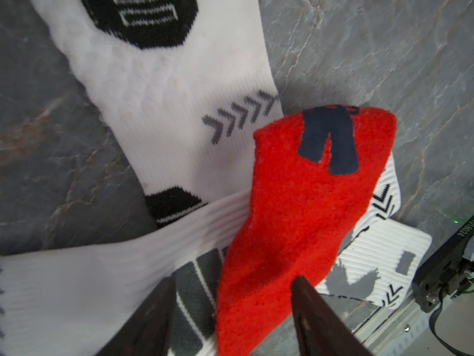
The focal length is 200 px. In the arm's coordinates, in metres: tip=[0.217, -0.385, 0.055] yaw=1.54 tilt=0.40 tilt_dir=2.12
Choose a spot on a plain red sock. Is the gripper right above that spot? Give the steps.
Plain red sock: at (297, 215)
Where the gripper would land: (229, 287)
Error right in the image: about 0.033 m
Error up in the image: about 0.031 m
Image right, in the arm's axes = (cos(yaw), sin(yaw)) = (cos(1.54), sin(1.54)) = (0.031, 1.000)
Image up, in the arm's axes = (-sin(yaw), cos(yaw)) = (-1.000, 0.031)
Move = error right * image right + error up * image up = 0.033 * (0.031, 1.000) + 0.031 * (-1.000, 0.031) = (-0.030, 0.034) m
Goal = tip + move = (0.217, -0.385) + (-0.030, 0.034) = (0.187, -0.351) m
Distance to move = sqrt((-0.030)^2 + 0.034^2) = 0.045 m
Lined up (within 0.02 m)? 0.045 >= 0.02, so no
